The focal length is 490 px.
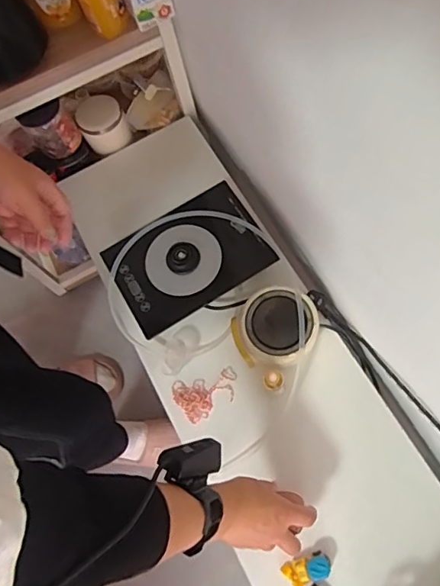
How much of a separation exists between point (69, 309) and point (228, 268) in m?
0.66

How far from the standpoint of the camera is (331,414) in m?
0.77

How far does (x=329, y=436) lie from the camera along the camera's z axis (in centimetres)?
76.0

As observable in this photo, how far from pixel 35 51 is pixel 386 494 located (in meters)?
0.86

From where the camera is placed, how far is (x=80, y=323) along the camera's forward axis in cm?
134.4

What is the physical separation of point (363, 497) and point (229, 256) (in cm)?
42.3

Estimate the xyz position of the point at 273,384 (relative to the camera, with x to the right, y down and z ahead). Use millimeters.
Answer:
(81, 134, 736)

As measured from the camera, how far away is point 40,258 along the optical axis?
1244 millimetres

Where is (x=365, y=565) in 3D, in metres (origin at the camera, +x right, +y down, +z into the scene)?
(0.202, 0.374, 0.693)

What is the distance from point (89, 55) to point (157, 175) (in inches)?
11.26

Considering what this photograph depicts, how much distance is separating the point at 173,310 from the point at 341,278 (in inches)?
10.92

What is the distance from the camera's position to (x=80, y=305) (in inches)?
53.49

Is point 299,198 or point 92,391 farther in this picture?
point 92,391

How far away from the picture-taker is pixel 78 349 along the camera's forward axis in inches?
51.79

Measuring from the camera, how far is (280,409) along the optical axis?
0.78m

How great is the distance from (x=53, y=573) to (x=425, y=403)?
493 millimetres

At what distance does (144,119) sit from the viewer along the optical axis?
992mm

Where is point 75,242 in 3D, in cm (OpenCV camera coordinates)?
(-37.9, -13.8, 133.0)

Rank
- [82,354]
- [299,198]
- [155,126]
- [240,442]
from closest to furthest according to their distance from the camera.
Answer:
[299,198]
[240,442]
[155,126]
[82,354]

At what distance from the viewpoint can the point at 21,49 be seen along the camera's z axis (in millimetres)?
766

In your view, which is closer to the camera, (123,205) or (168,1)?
(168,1)

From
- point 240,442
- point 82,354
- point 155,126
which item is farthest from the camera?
point 82,354

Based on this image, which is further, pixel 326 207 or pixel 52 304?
pixel 52 304
